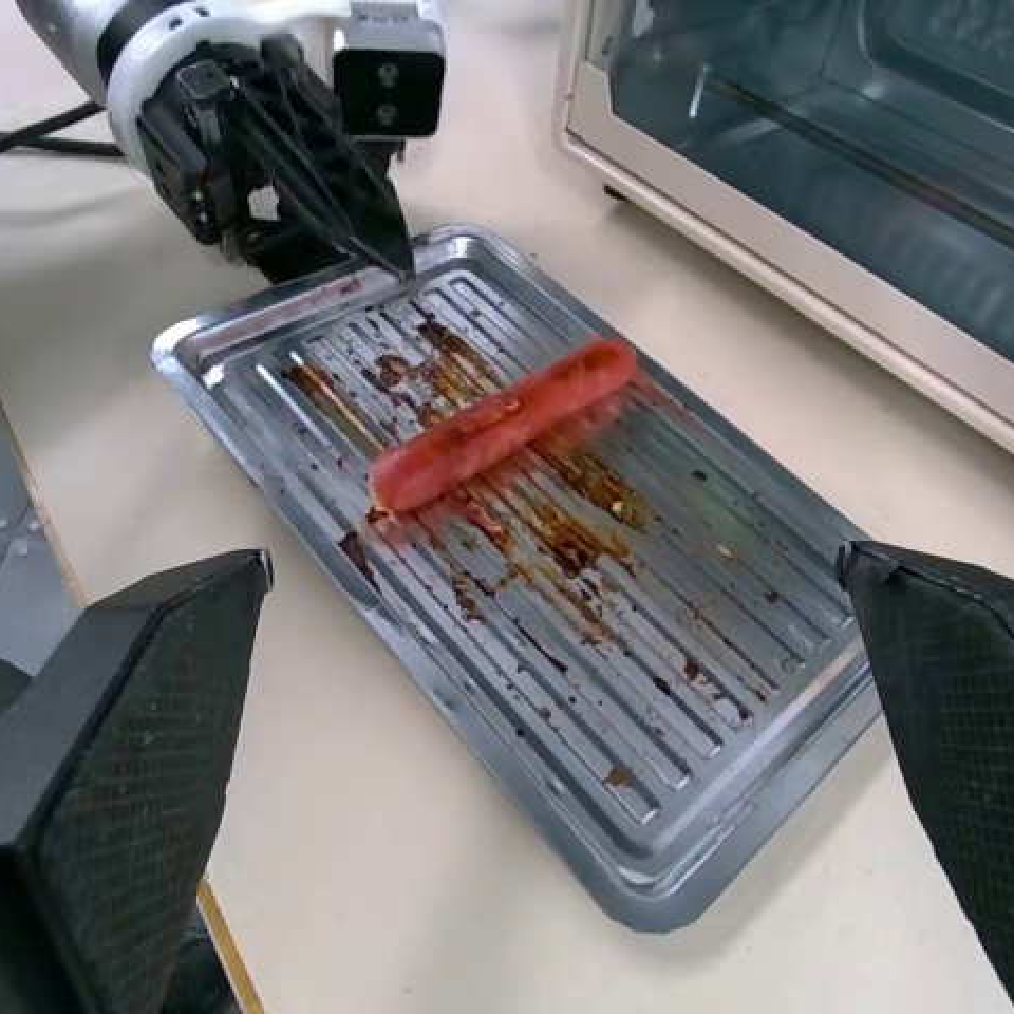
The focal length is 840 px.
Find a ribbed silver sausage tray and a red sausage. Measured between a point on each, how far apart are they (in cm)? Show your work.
Ribbed silver sausage tray: at (626, 622), depth ≈ 25.5 cm
Red sausage: at (415, 474), depth ≈ 26.0 cm
Gap across the image ≈ 7.9 cm
Depth gap = 26.0 - 25.5 = 0.5 cm
Total distance = √(gap across the image² + depth gap²) = √(7.9² + 0.5²) = 7.9 cm
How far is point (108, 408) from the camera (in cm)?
31.1
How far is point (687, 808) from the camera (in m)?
0.22
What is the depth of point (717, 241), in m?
0.35
